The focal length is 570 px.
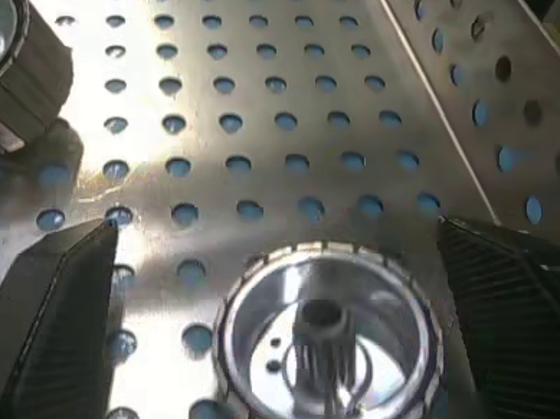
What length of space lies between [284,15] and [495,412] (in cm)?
13.0

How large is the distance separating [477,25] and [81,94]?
103 mm

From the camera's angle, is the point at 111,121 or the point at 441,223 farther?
the point at 111,121

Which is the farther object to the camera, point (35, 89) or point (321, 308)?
point (35, 89)

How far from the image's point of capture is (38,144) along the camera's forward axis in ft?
0.432

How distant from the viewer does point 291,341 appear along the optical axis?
3.68 inches

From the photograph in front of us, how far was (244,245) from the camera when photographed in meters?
0.124

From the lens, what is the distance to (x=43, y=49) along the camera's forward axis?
0.397 ft

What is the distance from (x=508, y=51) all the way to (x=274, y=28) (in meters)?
0.068

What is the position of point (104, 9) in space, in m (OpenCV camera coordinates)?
(-0.054, -0.061, 0.166)

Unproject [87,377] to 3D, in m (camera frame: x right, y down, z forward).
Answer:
(-0.029, 0.026, 0.083)

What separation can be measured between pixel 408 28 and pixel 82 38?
3.86 inches

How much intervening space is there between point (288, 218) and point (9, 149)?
0.067 m

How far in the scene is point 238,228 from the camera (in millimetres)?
127

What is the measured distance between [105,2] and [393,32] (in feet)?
0.298

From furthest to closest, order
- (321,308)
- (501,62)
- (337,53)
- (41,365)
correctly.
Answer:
(337,53) > (501,62) > (321,308) > (41,365)

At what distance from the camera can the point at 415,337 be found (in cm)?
9.2

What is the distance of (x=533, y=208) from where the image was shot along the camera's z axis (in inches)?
5.07

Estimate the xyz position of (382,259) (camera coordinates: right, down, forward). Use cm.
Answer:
(1.7, 0.9, 10.0)

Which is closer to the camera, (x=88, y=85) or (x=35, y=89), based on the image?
(x=35, y=89)

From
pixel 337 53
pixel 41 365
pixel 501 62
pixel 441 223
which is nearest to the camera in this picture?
pixel 41 365

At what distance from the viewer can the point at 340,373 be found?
89 mm

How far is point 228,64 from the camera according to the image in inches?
6.27
